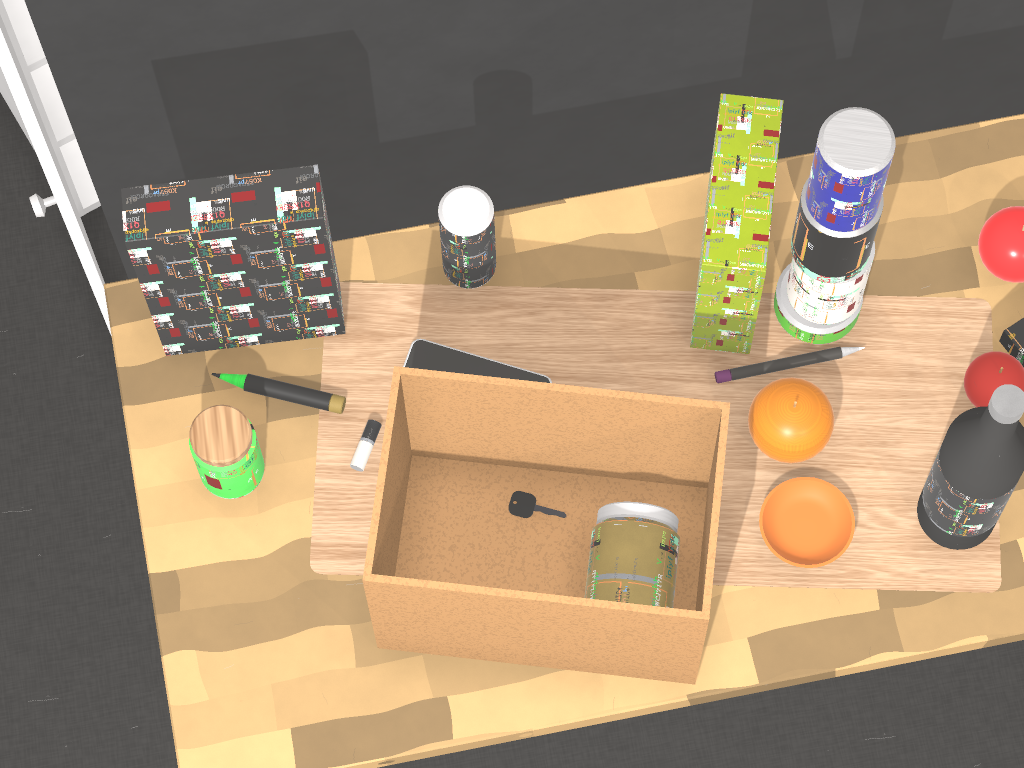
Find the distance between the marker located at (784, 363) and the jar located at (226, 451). 1.8 feet
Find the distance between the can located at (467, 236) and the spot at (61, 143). 3.5 feet
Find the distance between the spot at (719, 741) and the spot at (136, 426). 3.5 feet
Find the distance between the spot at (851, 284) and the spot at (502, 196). 2.3 feet
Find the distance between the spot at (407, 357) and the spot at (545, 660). 1.1 feet
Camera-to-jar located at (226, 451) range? 7.9 feet
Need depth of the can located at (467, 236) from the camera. 8.1 feet
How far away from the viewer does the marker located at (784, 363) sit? 8.3 feet
